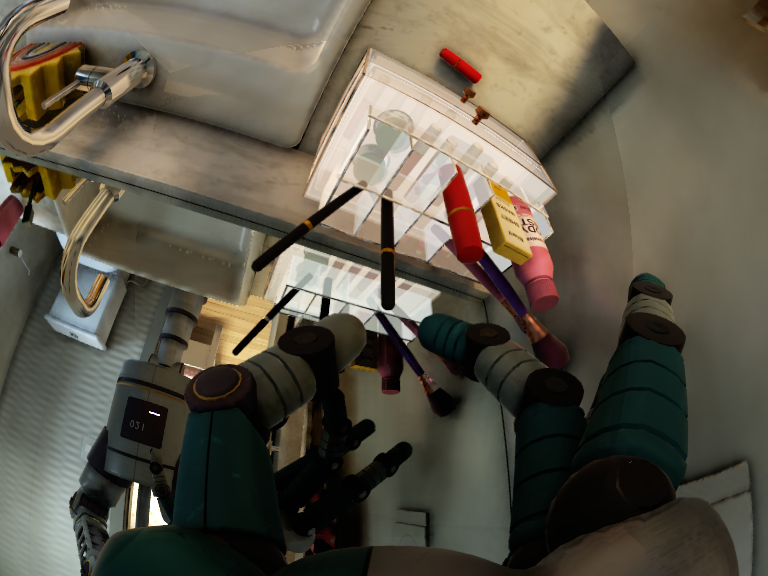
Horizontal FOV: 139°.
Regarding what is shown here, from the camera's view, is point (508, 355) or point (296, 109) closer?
point (508, 355)

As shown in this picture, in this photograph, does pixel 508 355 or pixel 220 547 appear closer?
pixel 220 547

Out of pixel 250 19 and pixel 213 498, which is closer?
pixel 213 498

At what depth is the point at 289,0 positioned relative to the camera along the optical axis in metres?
0.270

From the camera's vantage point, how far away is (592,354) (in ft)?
0.801

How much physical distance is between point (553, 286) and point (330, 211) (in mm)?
184

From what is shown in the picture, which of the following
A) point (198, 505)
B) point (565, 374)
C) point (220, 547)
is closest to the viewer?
point (220, 547)

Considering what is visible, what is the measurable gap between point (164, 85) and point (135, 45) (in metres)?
0.067

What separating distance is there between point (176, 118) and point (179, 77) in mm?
55

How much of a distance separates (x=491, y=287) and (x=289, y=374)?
0.761 feet

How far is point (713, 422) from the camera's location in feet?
0.402

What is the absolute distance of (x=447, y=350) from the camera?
7.03 inches

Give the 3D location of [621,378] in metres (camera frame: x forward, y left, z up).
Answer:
(0.072, -0.069, -0.026)

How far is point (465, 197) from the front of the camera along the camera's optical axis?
0.759 feet

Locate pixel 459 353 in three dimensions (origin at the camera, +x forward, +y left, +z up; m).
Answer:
(0.173, -0.043, -0.037)

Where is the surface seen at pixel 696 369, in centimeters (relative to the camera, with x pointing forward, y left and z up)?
(14.9, -23.3, -6.1)

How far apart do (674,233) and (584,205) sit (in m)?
0.114

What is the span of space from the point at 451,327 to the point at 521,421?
0.075 m

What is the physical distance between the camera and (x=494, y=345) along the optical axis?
15.8 centimetres

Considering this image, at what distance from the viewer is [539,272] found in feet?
0.766

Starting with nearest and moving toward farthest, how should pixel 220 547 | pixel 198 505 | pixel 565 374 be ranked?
pixel 220 547, pixel 198 505, pixel 565 374

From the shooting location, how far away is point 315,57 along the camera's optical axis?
0.900 feet

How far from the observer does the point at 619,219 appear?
0.246m
